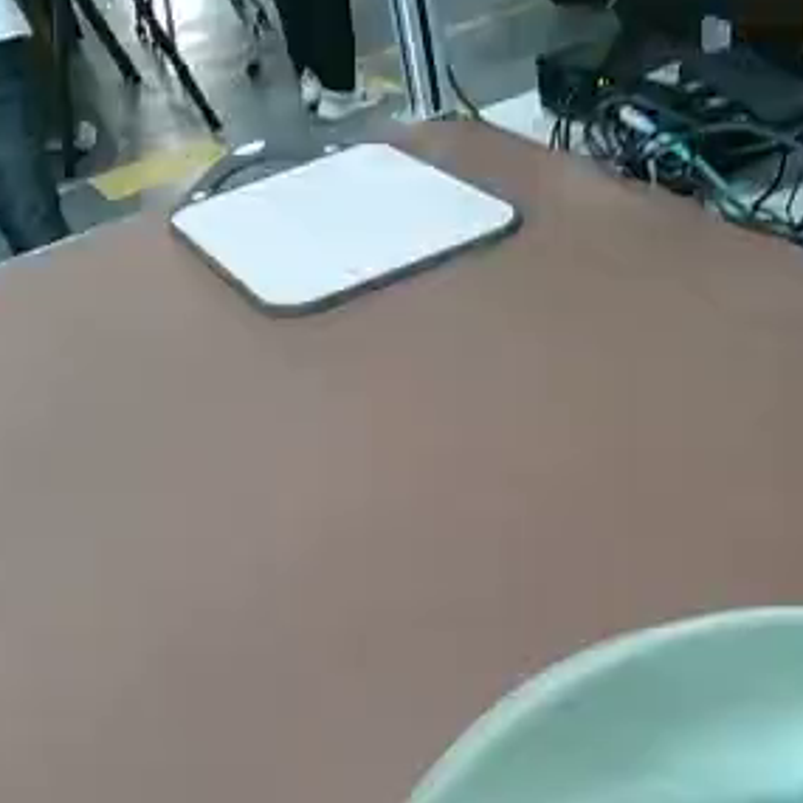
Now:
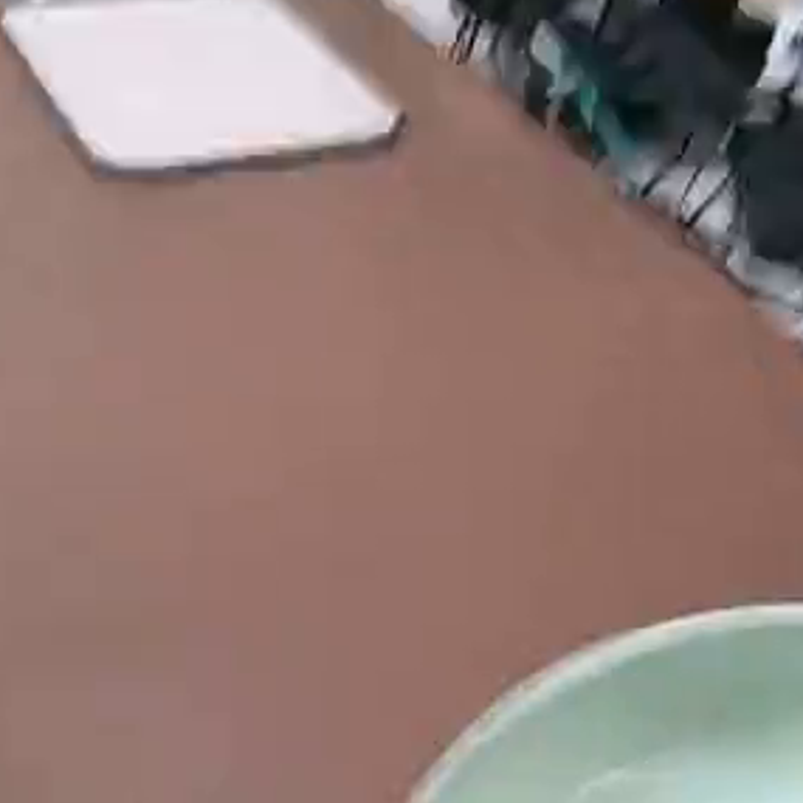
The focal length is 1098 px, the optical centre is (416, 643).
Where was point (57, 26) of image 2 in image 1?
[215, 211]
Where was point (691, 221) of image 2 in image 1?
[801, 224]
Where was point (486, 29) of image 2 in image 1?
[577, 115]
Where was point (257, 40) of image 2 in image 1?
[381, 181]
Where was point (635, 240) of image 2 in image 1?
[750, 255]
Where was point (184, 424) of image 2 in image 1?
[383, 490]
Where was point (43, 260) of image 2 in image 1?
[242, 393]
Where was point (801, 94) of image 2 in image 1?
out of view
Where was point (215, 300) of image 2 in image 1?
[388, 390]
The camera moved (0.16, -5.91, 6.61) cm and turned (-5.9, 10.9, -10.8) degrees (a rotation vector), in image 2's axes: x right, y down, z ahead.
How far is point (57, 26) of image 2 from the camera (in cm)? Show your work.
Match in image 1: (215, 211)
Lens distortion: too large to triangulate
Depth ≈ 89.5 cm
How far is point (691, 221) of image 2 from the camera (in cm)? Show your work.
Match in image 1: (801, 224)
Lens distortion: small
Without the rotation = (801, 224) rotated by (5.9, -10.9, 10.8) degrees = (670, 177)
Shift in y = 177 - 221 = -44 px
Pixels from centre = 177 - 643 = -466 px
Depth = (focal length · move down - pixels from centre · move ahead) / shift = (1098 · (-5.91) - (-466) · 6.61) / (-44) = (-6489.18 - (-3080.26)) / (-44) = -3408.92 / (-44) = 77.5 cm
